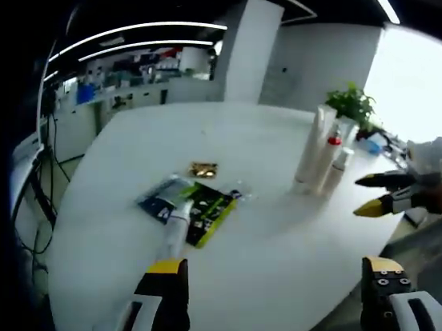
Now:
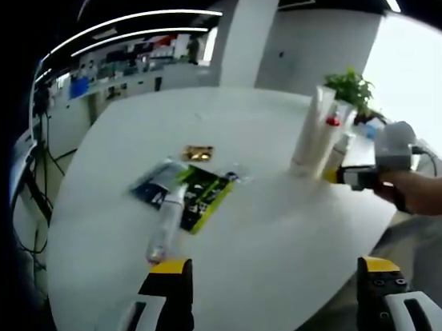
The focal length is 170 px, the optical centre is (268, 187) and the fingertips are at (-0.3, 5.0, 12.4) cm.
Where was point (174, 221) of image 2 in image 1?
[180, 236]
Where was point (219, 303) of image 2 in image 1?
[222, 313]
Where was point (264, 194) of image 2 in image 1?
[267, 212]
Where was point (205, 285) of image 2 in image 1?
[208, 296]
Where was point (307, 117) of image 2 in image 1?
[310, 136]
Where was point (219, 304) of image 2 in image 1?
[222, 314]
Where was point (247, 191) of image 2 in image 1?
[250, 208]
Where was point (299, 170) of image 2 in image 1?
[301, 188]
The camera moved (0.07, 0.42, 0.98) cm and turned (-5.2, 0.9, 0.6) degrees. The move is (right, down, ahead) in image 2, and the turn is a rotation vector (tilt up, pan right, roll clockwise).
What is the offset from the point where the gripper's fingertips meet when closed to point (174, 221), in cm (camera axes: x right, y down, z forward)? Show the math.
In image 1: (180, 236)
Lens distortion: too large to triangulate
Depth by eye ≈ 17.8 cm
Right of the camera ≈ -11.3 cm
Down from the camera ≈ 4.0 cm
Offset = (right, down, depth) − fingertips = (-11.3, 4.0, 17.8) − (-0.3, 5.0, 12.4) = (-11.0, -1.0, 5.4) cm
Between the fingers? no
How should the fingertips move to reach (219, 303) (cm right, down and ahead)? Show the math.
In image 1: (222, 313)
Lens distortion: too large to triangulate
Depth by eye ≈ 14.5 cm
Right of the camera ≈ -5.2 cm
Down from the camera ≈ 12.3 cm
Offset = (right, down, depth) − fingertips = (-5.2, 12.3, 14.5) − (-0.3, 5.0, 12.4) = (-4.9, 7.3, 2.1) cm
Between the fingers? no
